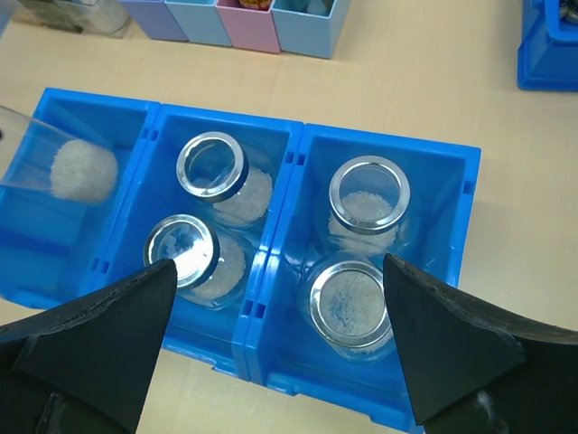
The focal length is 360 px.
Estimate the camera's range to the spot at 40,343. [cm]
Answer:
7.3cm.
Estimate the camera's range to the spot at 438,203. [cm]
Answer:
35.8cm.
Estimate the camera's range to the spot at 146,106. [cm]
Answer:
36.0cm.
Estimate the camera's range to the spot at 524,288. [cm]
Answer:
35.4cm.
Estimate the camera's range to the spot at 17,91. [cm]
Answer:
55.7cm.
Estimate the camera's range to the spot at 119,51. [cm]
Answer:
54.2cm.
